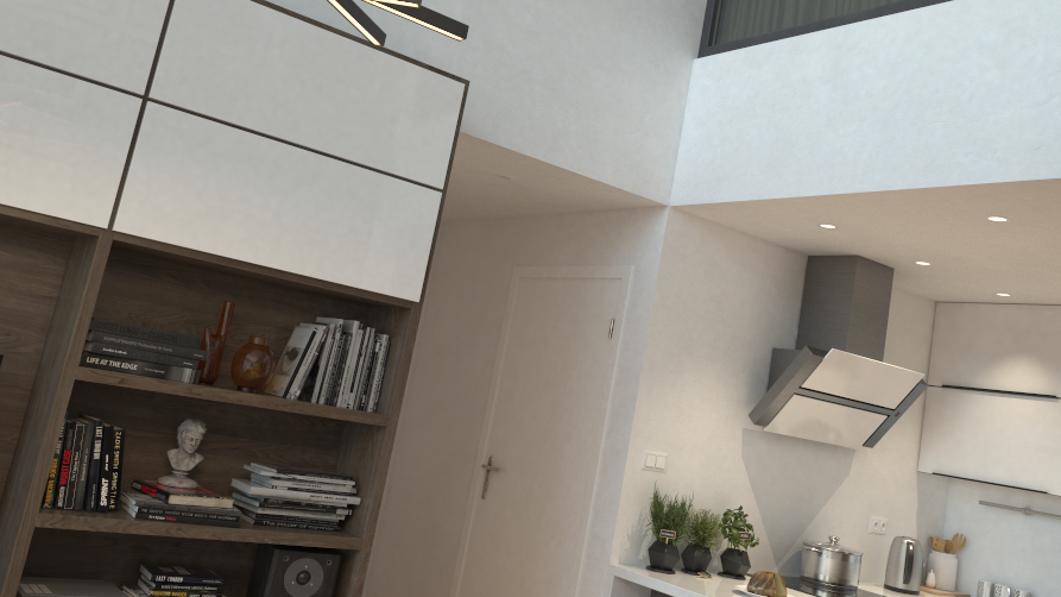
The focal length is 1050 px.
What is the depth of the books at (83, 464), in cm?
302.7
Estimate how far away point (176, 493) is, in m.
3.190
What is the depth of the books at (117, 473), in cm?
310.9
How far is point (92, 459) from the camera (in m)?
3.021
